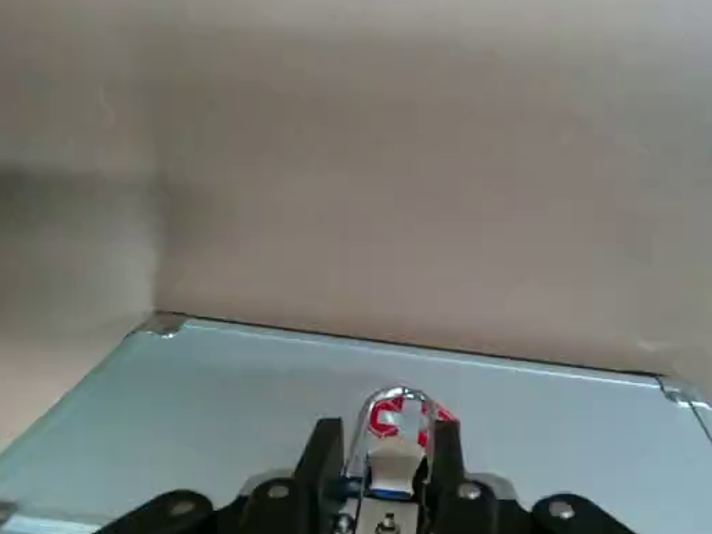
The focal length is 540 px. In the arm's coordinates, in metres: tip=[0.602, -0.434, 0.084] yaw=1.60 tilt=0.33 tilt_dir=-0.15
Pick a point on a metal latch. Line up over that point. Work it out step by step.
Metal latch: pixel (387, 487)
Going straight down, the gripper lands at: (390, 448)
Error right in the picture ≈ 0.001 m
Error up in the picture ≈ -0.001 m
Picture right, in the arm's axes = (cos(yaw), sin(yaw)) = (cos(1.60), sin(1.60)) = (-0.029, 1.000)
Picture up, in the arm's axes = (-sin(yaw), cos(yaw)) = (-1.000, -0.029)
Move = error right × picture right + error up × picture up = 0.001 × (-0.029, 1.000) + (-0.001) × (-1.000, -0.029) = (0.001, 0.001) m
Goal = tip + move = (0.602, -0.434) + (0.001, 0.001) = (0.603, -0.433) m
Distance to move = √(0.001² + 0.001²) = 0.001 m
Lined up to begin with (within 0.02 m)? 0.001 < 0.02, so yes
